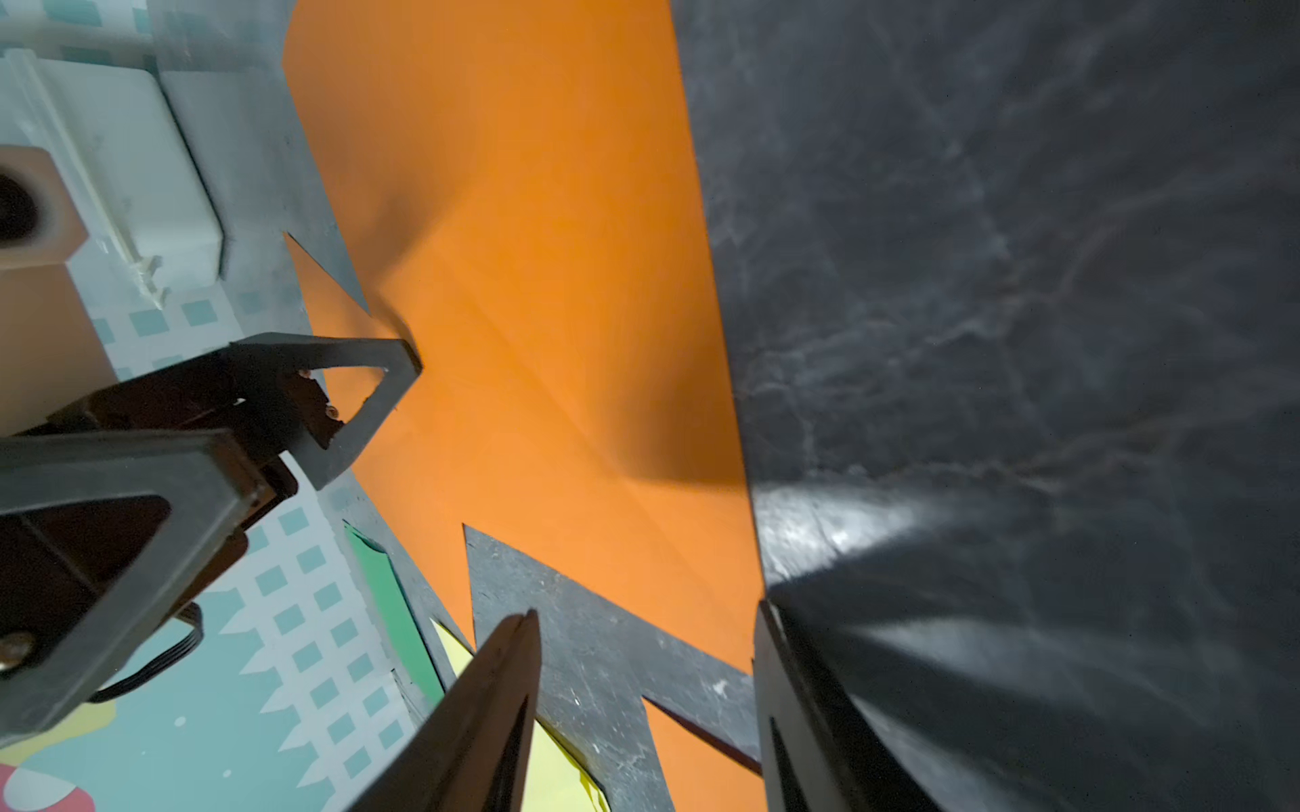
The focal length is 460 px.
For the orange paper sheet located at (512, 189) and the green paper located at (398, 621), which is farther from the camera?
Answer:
My answer is the green paper.
